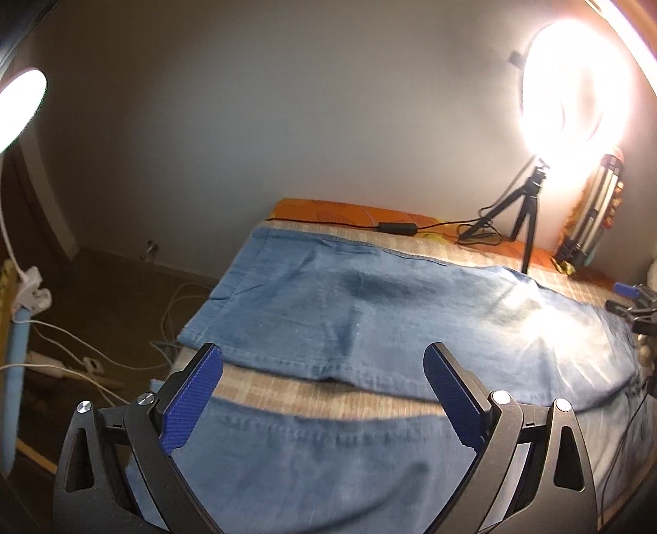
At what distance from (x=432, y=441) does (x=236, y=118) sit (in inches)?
22.63

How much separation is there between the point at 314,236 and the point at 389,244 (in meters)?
0.115

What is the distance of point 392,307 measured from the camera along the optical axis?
0.287m

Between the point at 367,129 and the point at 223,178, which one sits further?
the point at 223,178

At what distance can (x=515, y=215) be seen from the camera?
1.306ft

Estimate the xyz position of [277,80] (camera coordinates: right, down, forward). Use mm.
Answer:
(-82, -337, 344)

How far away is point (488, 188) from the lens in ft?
1.263

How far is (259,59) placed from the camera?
31.7 cm

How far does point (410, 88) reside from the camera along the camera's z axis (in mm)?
312

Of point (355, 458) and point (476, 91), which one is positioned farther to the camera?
point (476, 91)

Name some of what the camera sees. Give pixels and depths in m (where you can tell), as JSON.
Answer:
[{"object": "clip lamp", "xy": [21, 103]}, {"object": "checked cloth", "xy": [312, 386], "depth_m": 0.225}]

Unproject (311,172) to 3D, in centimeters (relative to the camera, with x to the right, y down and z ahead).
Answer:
(-2.4, -19.2, 46.3)

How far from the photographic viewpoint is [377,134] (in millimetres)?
385

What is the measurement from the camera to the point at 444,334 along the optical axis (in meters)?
0.258

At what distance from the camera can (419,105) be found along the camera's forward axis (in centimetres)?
32.9

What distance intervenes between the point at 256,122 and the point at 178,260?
1.811 feet

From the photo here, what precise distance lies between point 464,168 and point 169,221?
2.478ft

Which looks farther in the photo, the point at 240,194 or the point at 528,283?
the point at 240,194
